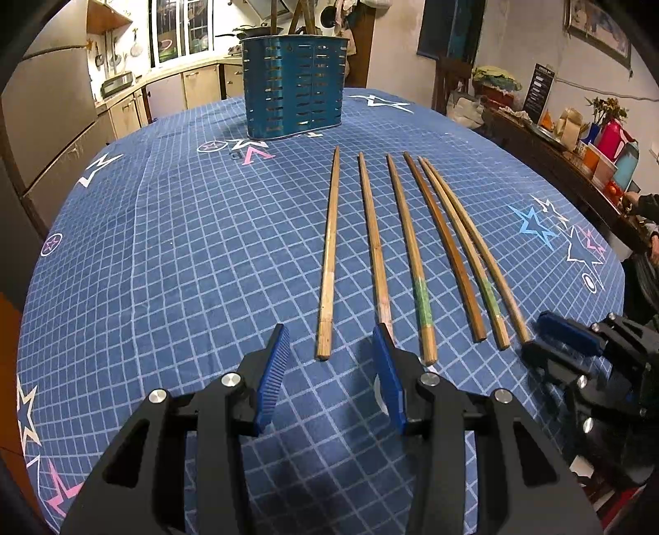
Q: I want the depth gap: how far behind the surface at (137,341) is the surface at (443,110)? Round it. Say it as you would aloud.
A: One hundred twenty-seven centimetres.
Q: What's the distance from my viewpoint to the surface at (235,222)? Round it. Say it as you would aloud.
A: Eighteen centimetres.
Q: quick check: the surface at (299,488) or the surface at (432,178) closer to cam?
A: The surface at (299,488).
Q: Depth order question: does the surface at (122,186) come after the surface at (383,65) going away from the camera? Yes or no?
A: No.
Q: Could you work out the distance between the surface at (299,488) and the surface at (137,341)? Round it. Say it as you would aloud.
A: Twelve centimetres.
Q: From the surface at (122,186), how far is the surface at (383,65)? Round it. Say it as you would aloud.
A: One hundred forty-three centimetres.
Q: How long would a straight line from the surface at (235,222) to the surface at (432,178) be? Round it. Say it as you would aloud.
A: Twenty centimetres.
